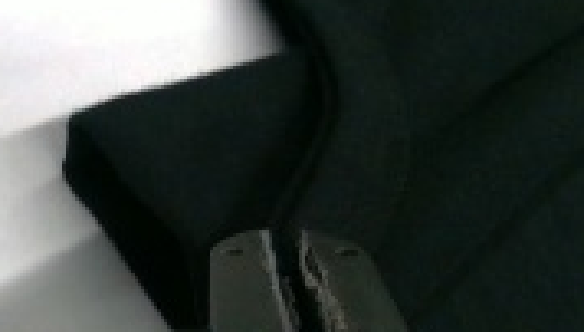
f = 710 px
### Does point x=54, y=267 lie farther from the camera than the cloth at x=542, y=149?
no

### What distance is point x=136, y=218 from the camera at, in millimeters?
roughly 135 mm

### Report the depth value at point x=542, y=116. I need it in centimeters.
roughly 25.3 cm

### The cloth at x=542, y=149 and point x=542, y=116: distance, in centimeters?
roughly 1.2 cm

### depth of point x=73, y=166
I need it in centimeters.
roughly 14.0 cm

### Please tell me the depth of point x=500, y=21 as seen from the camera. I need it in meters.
roughly 0.268 m

